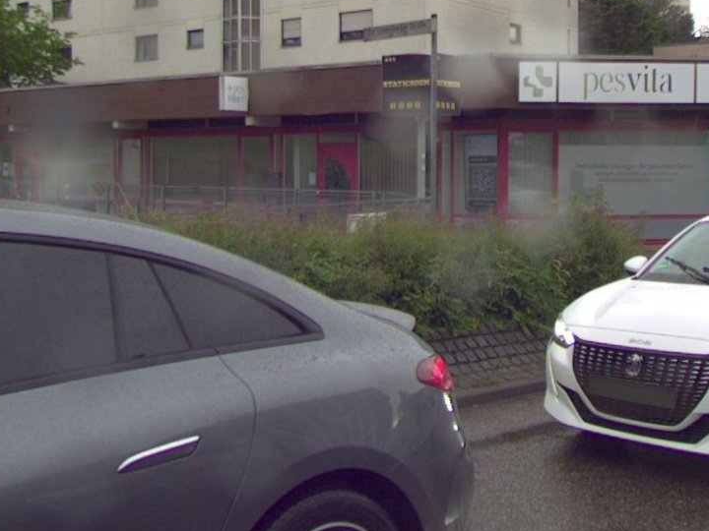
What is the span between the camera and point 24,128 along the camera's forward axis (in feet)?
100

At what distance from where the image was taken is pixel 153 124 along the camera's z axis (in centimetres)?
2802

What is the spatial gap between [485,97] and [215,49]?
2923 cm

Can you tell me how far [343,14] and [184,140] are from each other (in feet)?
56.1

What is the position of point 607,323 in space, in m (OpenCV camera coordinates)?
(1.43, 0.31, 5.68)

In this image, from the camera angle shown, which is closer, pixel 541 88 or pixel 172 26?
pixel 541 88

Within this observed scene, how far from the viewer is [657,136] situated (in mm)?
22216

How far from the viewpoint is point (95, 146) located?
29.9 meters

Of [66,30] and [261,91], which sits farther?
[66,30]

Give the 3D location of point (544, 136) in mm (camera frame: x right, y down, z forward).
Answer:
(4195, -2787, 21810)

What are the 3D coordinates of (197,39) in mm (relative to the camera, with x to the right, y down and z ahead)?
(-7884, -10899, 47960)

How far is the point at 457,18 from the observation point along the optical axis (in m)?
41.9

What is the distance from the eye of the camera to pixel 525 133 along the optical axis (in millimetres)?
21760

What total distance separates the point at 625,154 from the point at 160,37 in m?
33.0

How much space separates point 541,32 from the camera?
48512 millimetres

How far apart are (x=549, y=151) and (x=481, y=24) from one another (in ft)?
76.1

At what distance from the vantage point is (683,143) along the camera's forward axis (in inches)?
871

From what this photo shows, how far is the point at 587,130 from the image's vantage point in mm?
21945

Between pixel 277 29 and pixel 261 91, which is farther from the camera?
pixel 277 29

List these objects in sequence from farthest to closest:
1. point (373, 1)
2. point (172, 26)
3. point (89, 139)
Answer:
point (172, 26) → point (373, 1) → point (89, 139)

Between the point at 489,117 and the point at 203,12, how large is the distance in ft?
95.8

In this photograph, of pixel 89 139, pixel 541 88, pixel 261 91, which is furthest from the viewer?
pixel 89 139

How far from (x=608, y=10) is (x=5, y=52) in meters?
42.5
